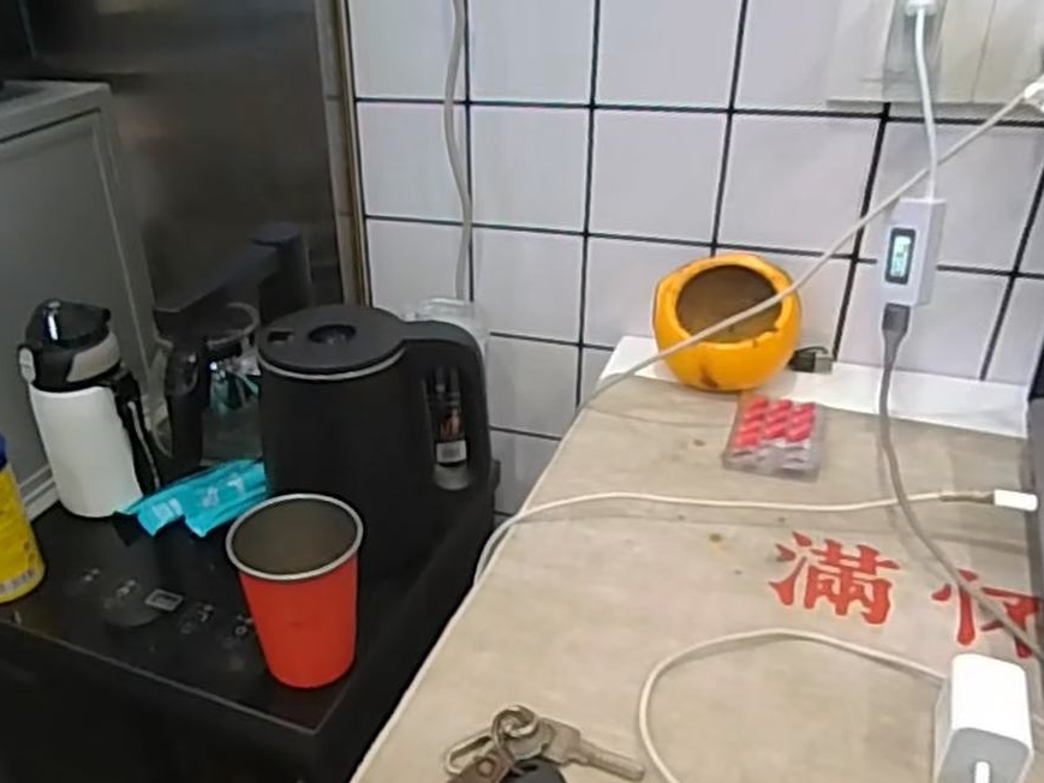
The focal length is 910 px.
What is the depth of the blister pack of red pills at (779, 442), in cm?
60.4
